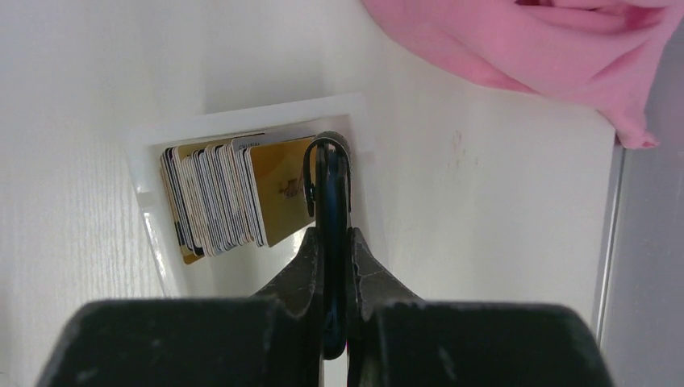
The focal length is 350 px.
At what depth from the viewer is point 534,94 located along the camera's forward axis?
301 millimetres

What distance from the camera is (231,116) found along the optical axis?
0.17 metres

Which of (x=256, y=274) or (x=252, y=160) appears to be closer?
(x=252, y=160)

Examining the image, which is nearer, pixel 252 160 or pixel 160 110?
pixel 252 160

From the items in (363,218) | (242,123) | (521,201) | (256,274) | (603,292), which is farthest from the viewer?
(603,292)

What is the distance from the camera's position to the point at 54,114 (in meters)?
0.22

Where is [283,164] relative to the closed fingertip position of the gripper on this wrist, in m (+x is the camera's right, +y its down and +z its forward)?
(-0.030, -0.034, 0.047)

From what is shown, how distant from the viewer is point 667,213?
1.187 ft

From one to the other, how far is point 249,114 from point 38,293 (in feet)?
0.64

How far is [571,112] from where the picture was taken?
0.31 m

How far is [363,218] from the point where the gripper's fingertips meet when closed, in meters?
0.05

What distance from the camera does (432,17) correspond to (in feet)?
0.75

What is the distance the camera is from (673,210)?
14.09 inches

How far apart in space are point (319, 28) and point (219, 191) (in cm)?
14.4

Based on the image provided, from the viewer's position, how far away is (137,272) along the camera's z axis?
0.24m

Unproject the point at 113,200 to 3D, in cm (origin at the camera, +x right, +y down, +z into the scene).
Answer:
(-15.1, 0.4, 23.1)

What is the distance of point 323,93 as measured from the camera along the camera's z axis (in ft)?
0.84

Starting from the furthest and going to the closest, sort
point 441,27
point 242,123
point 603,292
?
point 603,292, point 441,27, point 242,123

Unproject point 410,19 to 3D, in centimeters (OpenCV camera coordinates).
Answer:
(4.8, -12.0, 23.7)

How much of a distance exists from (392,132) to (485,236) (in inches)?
5.08

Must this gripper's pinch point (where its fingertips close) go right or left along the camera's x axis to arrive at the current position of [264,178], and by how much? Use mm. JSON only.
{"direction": "left", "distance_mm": 39}

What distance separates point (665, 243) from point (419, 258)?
0.931 feet

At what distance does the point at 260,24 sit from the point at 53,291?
227 mm

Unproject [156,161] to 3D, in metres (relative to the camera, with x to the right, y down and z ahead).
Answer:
(-0.088, -0.016, 0.167)

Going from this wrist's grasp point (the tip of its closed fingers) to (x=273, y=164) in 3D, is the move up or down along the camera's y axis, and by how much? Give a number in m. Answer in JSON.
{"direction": "up", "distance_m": 0.033}

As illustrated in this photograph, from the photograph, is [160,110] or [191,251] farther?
[160,110]

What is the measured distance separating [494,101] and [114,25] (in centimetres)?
28.4
